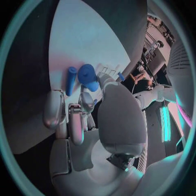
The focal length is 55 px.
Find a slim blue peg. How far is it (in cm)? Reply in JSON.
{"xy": [70, 80], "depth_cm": 8.1}
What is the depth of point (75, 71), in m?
0.08
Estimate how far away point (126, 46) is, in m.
0.13
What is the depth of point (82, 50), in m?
0.07
